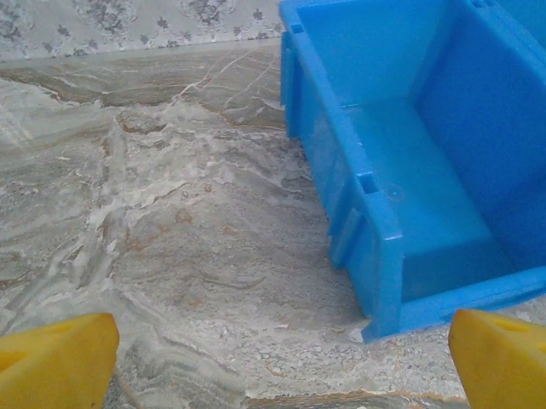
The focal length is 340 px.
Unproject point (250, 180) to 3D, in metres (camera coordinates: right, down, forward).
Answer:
(-0.024, -0.023, 0.305)

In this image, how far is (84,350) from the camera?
79 mm

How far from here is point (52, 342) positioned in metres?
0.073

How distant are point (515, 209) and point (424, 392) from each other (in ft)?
0.492

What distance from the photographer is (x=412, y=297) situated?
0.821 feet

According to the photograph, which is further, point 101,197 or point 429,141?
point 429,141

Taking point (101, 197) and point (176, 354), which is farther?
point (101, 197)

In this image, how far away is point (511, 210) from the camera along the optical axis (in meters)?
0.255

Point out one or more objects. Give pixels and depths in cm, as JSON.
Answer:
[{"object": "blue tray", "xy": [341, 170], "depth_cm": 19.4}]

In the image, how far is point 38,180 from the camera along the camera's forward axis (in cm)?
30.4

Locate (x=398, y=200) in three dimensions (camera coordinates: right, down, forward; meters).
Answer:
(0.106, -0.004, 0.292)

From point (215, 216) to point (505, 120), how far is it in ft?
0.775

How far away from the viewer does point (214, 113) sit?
1.137ft

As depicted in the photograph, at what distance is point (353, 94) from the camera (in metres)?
0.333

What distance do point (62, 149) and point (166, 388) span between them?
24.4 cm

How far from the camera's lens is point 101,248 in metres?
0.271

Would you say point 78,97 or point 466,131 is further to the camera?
point 78,97

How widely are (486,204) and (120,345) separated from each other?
1.002ft
